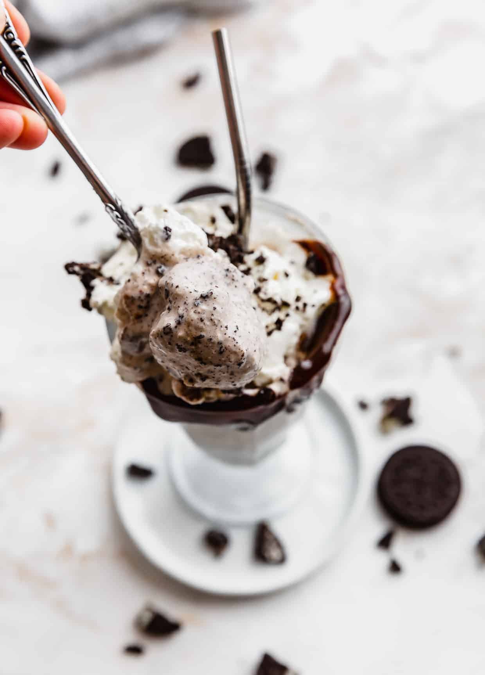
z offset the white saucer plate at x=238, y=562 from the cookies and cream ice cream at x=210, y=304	16.7 centimetres
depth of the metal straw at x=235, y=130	50.2 centimetres
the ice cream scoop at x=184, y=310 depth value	43.9 centimetres
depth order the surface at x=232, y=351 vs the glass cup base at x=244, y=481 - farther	the glass cup base at x=244, y=481
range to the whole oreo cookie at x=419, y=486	61.9 centimetres
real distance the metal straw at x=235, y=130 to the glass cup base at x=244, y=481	20.8 centimetres
